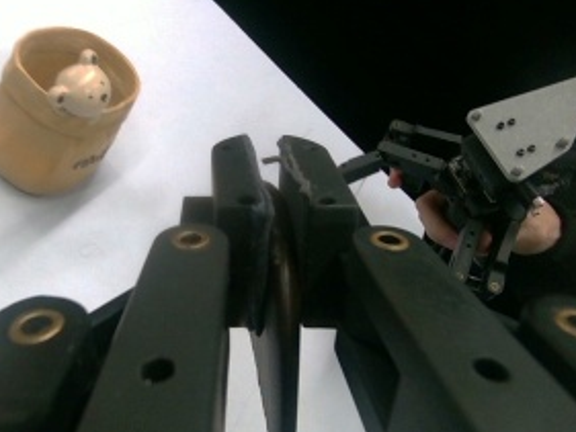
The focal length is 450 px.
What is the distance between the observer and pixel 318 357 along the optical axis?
1.188 ft

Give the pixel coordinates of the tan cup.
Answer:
(56, 111)

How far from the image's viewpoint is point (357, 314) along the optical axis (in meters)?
0.084

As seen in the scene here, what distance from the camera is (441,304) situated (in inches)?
2.67

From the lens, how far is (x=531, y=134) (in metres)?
0.289

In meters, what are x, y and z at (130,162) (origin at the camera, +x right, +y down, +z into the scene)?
(-0.125, -0.042, 0.340)

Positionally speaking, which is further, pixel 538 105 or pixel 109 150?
pixel 109 150

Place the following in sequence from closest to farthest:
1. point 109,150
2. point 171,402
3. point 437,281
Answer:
point 171,402
point 437,281
point 109,150

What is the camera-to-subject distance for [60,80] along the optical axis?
0.697ft

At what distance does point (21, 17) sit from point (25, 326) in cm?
38.6

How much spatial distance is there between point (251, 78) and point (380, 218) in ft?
0.742

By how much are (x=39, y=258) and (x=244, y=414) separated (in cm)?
16.4

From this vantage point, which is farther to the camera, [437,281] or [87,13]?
[87,13]

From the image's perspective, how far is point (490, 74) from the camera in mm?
1124

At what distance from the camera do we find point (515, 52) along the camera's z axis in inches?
42.87

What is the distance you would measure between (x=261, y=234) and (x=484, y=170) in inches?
10.65

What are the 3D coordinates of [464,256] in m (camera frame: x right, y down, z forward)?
(0.120, 0.028, 0.323)

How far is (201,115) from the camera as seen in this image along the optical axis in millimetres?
432
